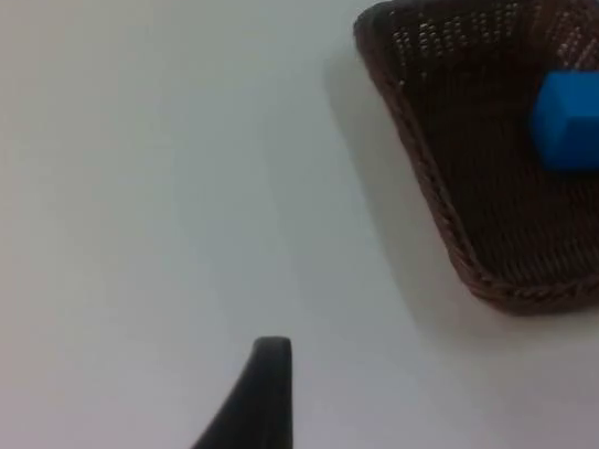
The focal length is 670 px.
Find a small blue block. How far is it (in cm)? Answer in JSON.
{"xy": [579, 123], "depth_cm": 45.6}
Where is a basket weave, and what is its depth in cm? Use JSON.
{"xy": [459, 56], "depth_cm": 57.5}
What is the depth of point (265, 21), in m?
0.650
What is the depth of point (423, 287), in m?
0.440
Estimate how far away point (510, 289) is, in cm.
38.3
